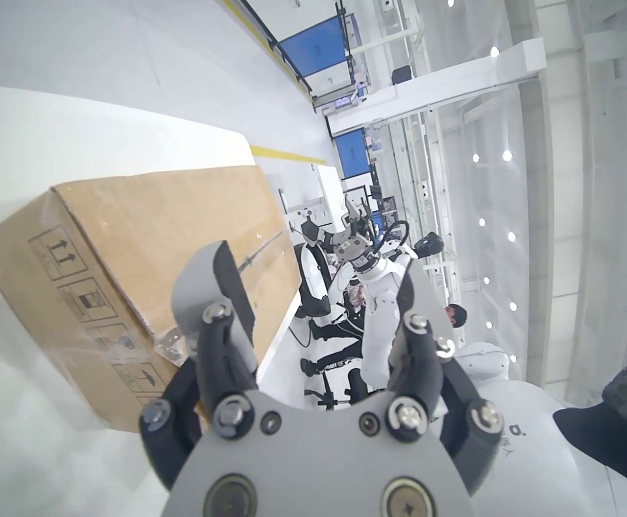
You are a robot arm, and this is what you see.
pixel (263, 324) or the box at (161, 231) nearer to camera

the box at (161, 231)

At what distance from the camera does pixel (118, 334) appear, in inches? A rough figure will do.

7 inches

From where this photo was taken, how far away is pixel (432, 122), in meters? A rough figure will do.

5.47 meters

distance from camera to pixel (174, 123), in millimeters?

443 millimeters

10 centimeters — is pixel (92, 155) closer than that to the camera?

no

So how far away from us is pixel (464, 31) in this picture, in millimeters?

4262 millimeters

